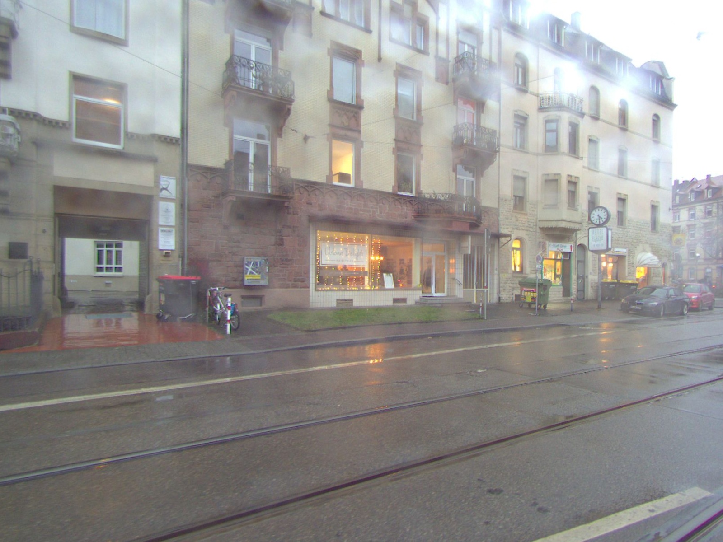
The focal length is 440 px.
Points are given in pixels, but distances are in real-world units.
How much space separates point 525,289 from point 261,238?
1277 cm

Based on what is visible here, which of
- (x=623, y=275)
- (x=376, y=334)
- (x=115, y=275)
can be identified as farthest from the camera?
(x=115, y=275)

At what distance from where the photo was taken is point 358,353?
1955 cm

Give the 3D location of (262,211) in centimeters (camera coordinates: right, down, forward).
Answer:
(-383, -223, 1743)

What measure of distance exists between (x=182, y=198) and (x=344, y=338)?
343 inches

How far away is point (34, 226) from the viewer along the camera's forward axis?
13482 mm

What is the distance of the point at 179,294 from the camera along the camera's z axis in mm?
13084

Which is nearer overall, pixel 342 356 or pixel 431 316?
pixel 431 316

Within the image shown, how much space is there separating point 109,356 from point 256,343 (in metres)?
2.82

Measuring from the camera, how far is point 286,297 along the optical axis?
1792cm

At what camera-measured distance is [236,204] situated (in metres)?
16.9

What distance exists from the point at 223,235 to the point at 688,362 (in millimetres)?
14371

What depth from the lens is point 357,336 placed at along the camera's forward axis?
36.2 feet

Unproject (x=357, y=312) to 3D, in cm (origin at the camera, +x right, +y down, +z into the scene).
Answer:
(-13, 129, 1444)

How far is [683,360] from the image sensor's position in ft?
26.1

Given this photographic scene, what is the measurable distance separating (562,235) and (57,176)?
1029 inches

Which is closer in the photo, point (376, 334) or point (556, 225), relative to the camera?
point (376, 334)

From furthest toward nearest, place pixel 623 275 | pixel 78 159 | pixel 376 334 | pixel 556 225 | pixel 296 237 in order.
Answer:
pixel 623 275 > pixel 556 225 > pixel 296 237 > pixel 78 159 > pixel 376 334

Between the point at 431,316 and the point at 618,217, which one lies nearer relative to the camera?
the point at 431,316

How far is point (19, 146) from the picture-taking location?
1316 cm

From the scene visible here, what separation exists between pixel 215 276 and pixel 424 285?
12431 millimetres

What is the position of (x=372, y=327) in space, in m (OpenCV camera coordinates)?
(0.31, 1.53, 12.58)

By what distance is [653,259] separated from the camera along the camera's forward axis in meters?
32.4
